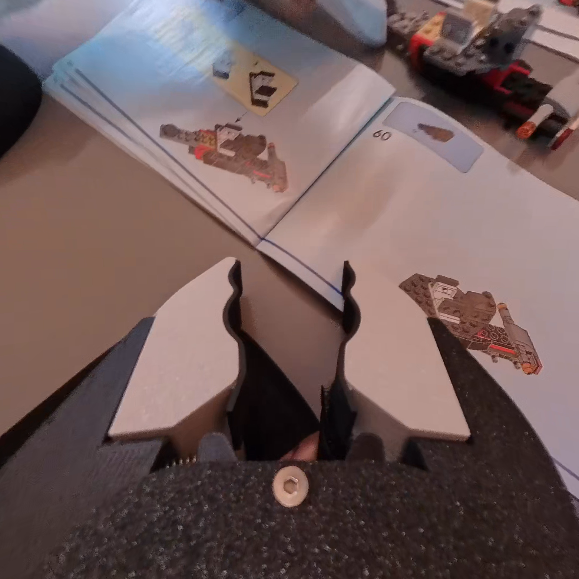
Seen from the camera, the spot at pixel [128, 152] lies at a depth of 18 centimetres.
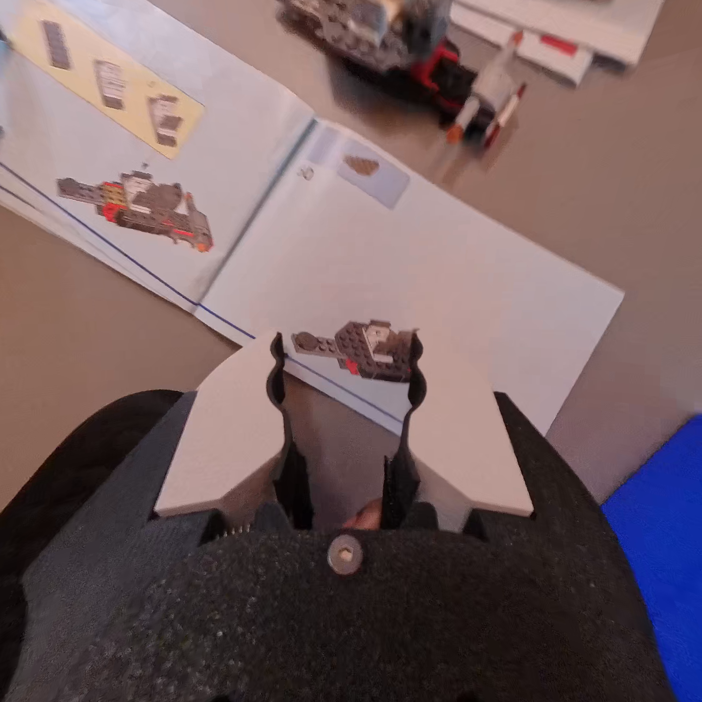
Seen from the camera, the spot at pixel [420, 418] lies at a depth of 8 centimetres.
